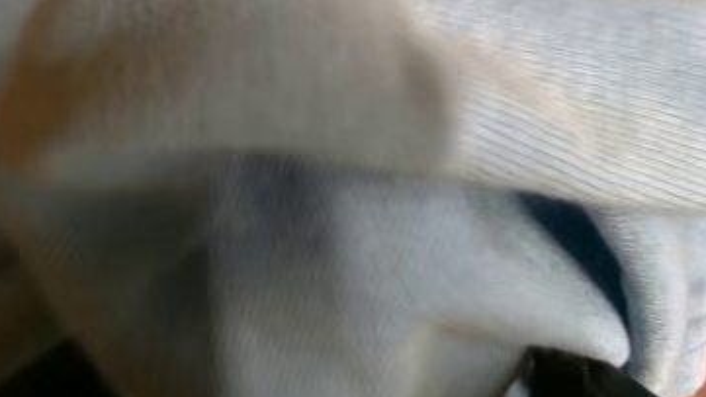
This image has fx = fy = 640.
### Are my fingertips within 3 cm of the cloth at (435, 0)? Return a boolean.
False

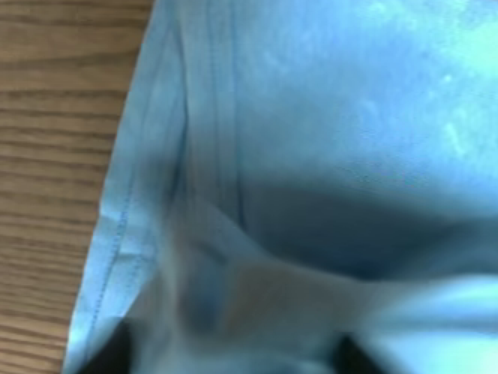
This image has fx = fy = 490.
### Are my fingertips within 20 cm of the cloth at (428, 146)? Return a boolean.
True

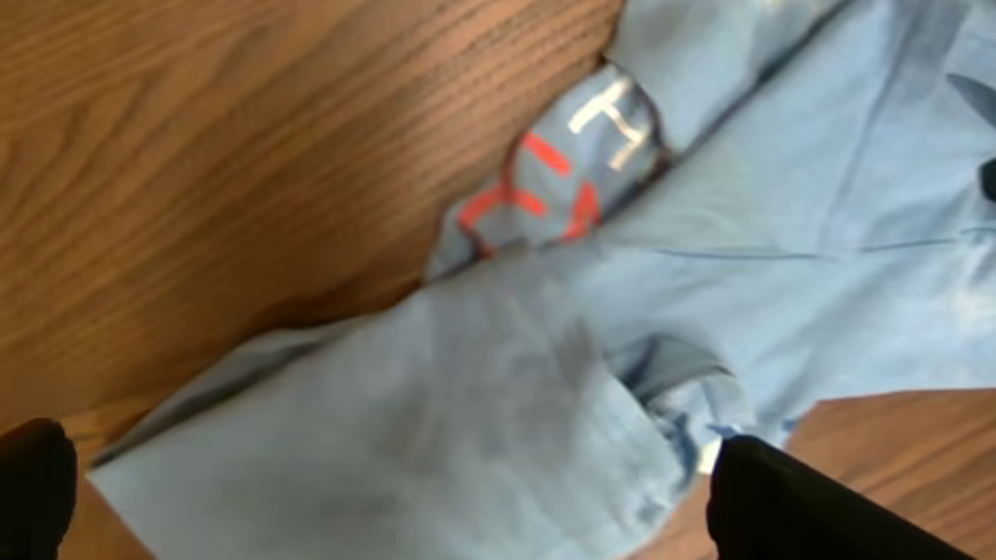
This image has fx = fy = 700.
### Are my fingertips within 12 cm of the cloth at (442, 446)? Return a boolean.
False

